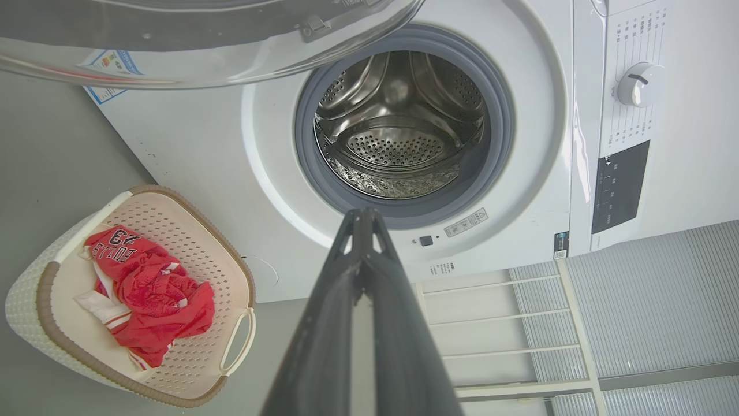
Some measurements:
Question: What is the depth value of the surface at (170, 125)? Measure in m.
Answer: Somewhere near 0.462 m.

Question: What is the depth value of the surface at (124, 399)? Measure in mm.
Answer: Roughly 430 mm.

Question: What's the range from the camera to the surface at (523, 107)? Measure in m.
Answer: The surface at (523, 107) sits about 0.404 m away.

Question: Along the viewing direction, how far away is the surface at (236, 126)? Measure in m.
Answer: Somewhere near 0.449 m.

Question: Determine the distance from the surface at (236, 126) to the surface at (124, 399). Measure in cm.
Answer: Roughly 47.3 cm.

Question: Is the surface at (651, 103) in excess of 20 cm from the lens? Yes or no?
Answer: yes

